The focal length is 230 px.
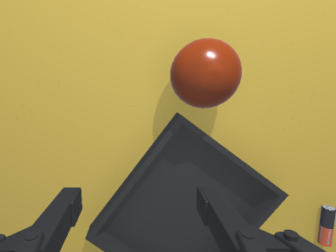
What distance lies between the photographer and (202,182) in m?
0.300

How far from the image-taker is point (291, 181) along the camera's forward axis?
0.318m

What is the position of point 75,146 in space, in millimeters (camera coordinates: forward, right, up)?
(275, -119, -26)

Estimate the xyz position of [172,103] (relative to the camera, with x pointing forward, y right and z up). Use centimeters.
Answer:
(28.2, 0.4, 2.7)

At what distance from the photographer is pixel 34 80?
0.255 meters

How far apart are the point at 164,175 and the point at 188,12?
0.653ft

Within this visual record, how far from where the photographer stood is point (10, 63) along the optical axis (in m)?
0.248

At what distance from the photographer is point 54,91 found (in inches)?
10.26

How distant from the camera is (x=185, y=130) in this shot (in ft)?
0.940

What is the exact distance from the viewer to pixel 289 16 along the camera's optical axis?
28.3cm

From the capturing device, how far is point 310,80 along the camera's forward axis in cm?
29.9
